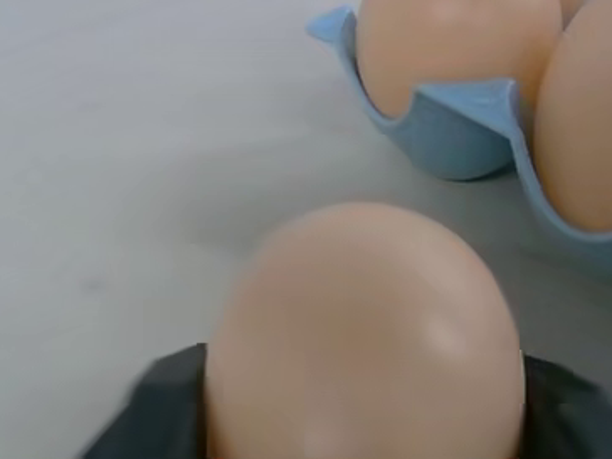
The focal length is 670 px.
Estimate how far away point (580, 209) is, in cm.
10.5
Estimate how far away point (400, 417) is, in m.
0.070
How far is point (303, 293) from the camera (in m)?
0.078
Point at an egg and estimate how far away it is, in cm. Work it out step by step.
Pixel: (365, 369)
Edge pixels: (207, 406), (522, 406)
Size in the image = 522 - 207 = 315 px
Physical size ≈ 3.7 cm
Distance from the camera = focal length × physical size / size in the image = 670 × 3.7 / 315 = 7.9 cm
